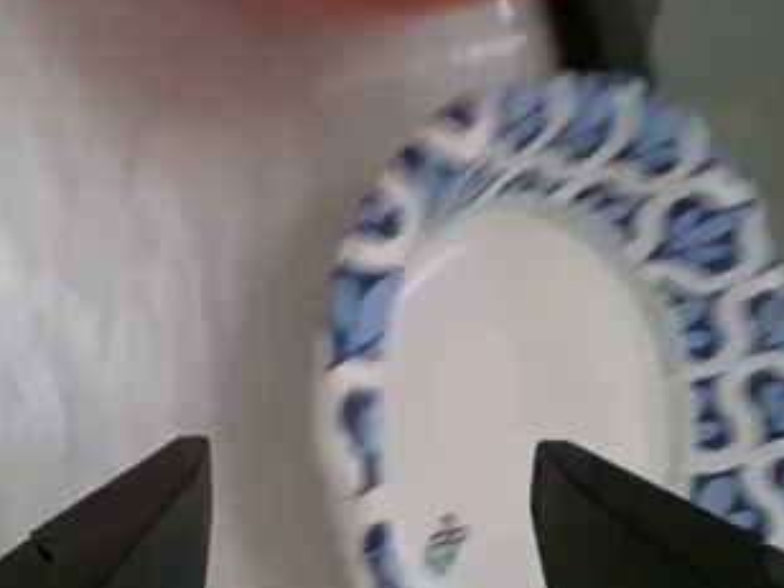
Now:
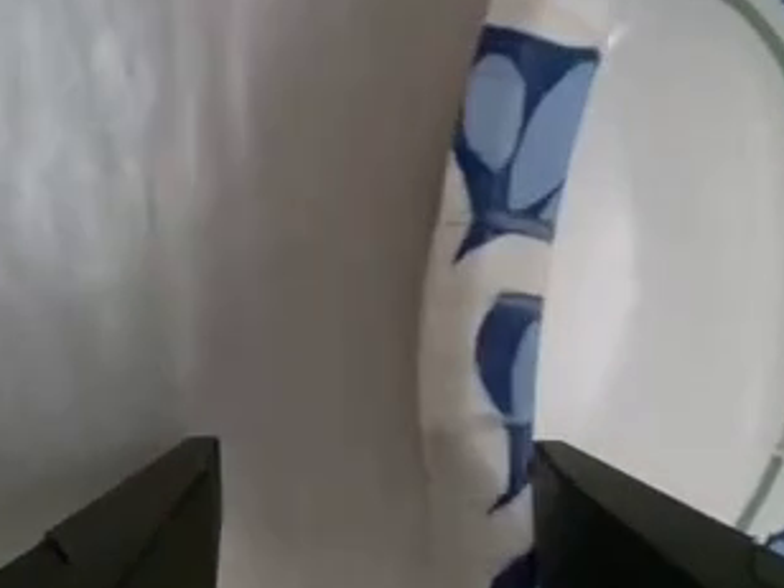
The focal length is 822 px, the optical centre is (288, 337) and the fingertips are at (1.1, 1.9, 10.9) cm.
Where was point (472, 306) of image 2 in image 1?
[333, 396]
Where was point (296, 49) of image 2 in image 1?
[261, 278]
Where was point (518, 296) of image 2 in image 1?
[360, 388]
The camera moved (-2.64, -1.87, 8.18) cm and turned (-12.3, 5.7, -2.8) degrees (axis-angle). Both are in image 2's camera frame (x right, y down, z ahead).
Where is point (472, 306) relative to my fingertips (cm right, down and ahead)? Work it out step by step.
Match in image 1: (333, 396)
Lens distortion: small
With the camera's turn undone = (333, 396) rotated by (12.3, -5.7, 2.8) degrees = (252, 219)
Parallax in x = 252 − 472 = -220 px
Pixels from centre = 252 − 288 = -36 px
Depth = (focal length × move right − pixels from centre × move ahead) / parallax = (822 × (-2.64) − (-36) × 8.18) / (-220) = (-2170.08 − (-294.48)) / (-220) = -1875.6 / (-220) = 8.5 cm
Right of the camera = (x − centre x) × depth / focal length = (472 − 288) × 8.5 / 822 = 1.9 cm
Down from the camera = (y − centre y) × depth / focal length = (306 − 337) × 8.5 / 822 = -0.3 cm
From the fingertips = (right, down, depth) − fingertips = (1.9, -0.3, 8.5) − (1.1, 1.9, 10.9) = (0.8, -2.2, -2.4) cm
If I closed now, would that point be between the fingertips? no
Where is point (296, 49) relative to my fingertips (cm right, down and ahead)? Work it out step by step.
Match in image 1: (261, 278)
Lens distortion: small
With the camera's turn undone = (261, 278) rotated by (12.3, -5.7, 2.8) degrees = (183, 90)
Parallax in x = 183 − 296 = -113 px
Pixels from centre = 183 − 288 = -105 px
Depth = (focal length × move right − pixels from centre × move ahead) / parallax = (822 × (-2.64) − (-105) × 8.18) / (-113) = (-2170.08 − (-858.9)) / (-113) = -1311.18 / (-113) = 11.6 cm
Right of the camera = (x − centre x) × depth / focal length = (296 − 288) × 11.6 / 822 = 0.1 cm
Down from the camera = (y − centre y) × depth / focal length = (49 − 337) × 11.6 / 822 = -4.1 cm
From the fingertips = (right, down, depth) − fingertips = (0.1, -4.1, 11.6) − (1.1, 1.9, 10.9) = (-1.0, -6.0, 0.7) cm
If I closed now, would that point be between the fingertips? no
